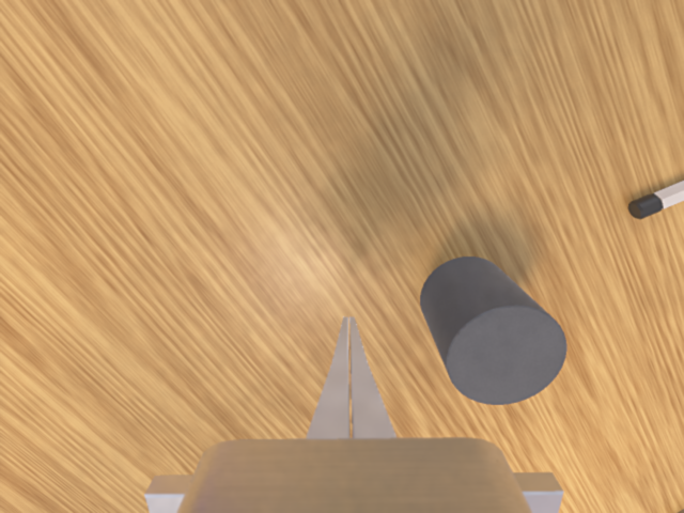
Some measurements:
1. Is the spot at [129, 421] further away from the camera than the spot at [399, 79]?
Yes
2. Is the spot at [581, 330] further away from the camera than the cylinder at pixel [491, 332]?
Yes
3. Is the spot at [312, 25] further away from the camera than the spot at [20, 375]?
No
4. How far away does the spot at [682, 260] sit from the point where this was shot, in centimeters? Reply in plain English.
The z-distance from the camera to the spot at [682, 260] is 20.6 cm.
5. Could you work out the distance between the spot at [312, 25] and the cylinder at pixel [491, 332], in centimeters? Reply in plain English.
The distance of the spot at [312, 25] from the cylinder at pixel [491, 332] is about 16.1 cm.
